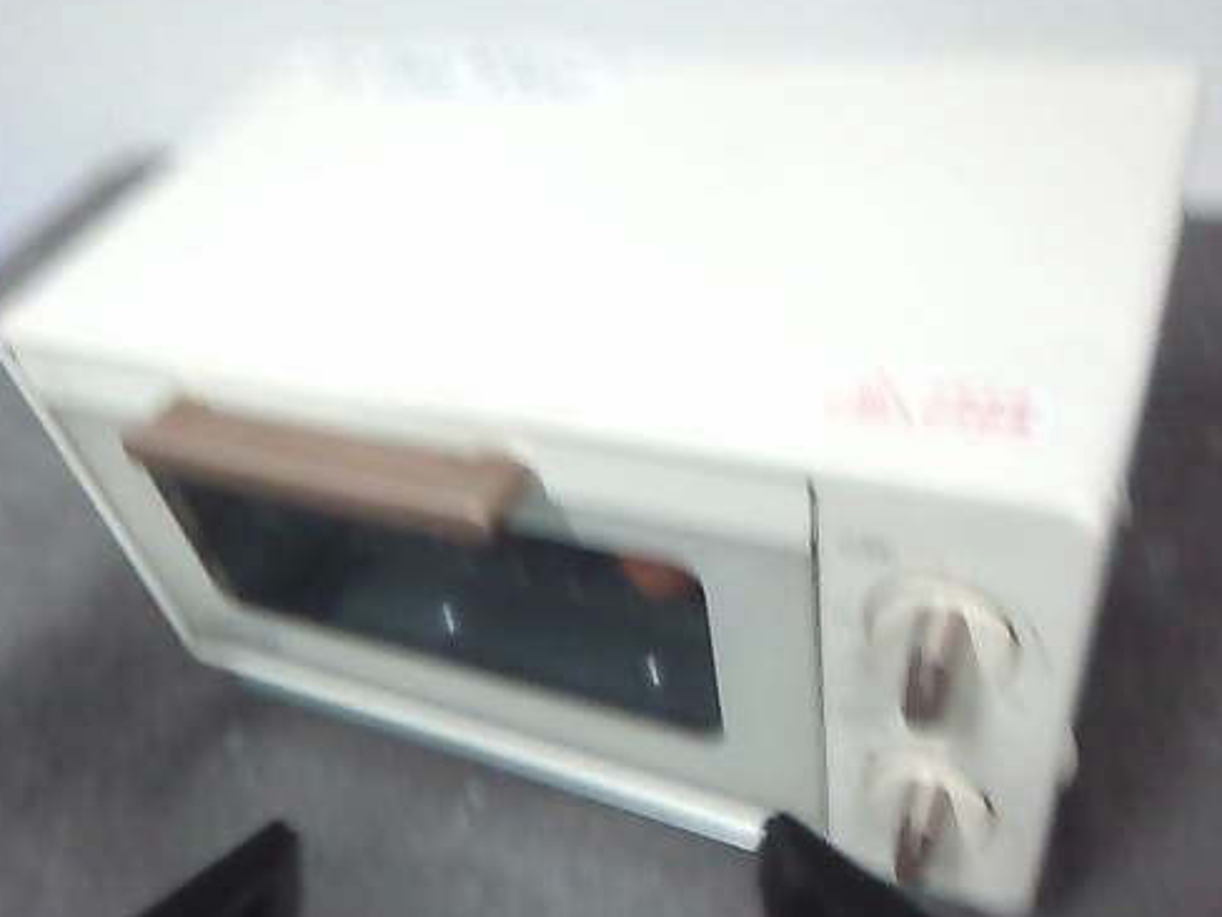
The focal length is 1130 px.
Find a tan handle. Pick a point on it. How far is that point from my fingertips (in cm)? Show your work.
Where the fingertips would meet: pixel (532, 854), depth ≈ 12.3 cm
Tan handle: pixel (411, 487), depth ≈ 31.2 cm
Ahead = object depth − fingertip depth = 31.2 − 12.3 = 18.9 cm
Right of the fingertips ≈ -3.2 cm
Down from the fingertips ≈ -5.6 cm
Total distance = √(ahead² + right² + down²) = √(18.9² + (-3.2)² + (-5.6)²) = 20.0 cm
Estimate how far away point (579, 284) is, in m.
0.34
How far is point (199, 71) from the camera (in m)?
0.85
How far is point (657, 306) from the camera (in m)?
0.32
